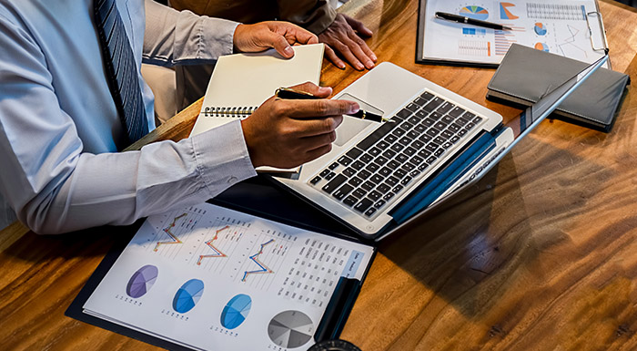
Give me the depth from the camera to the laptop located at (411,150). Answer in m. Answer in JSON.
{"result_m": 1.152}
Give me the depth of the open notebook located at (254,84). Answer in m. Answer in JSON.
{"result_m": 1.281}
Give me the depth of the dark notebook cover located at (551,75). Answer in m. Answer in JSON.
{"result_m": 1.242}
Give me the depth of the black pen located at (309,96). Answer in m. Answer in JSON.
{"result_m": 1.114}
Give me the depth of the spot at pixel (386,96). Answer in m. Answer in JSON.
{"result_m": 1.254}
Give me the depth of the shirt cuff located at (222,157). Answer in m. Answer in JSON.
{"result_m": 1.095}
